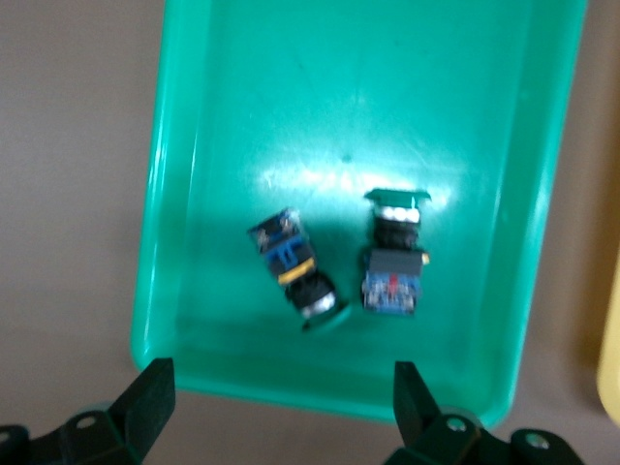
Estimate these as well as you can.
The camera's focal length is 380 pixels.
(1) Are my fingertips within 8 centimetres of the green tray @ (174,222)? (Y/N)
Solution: N
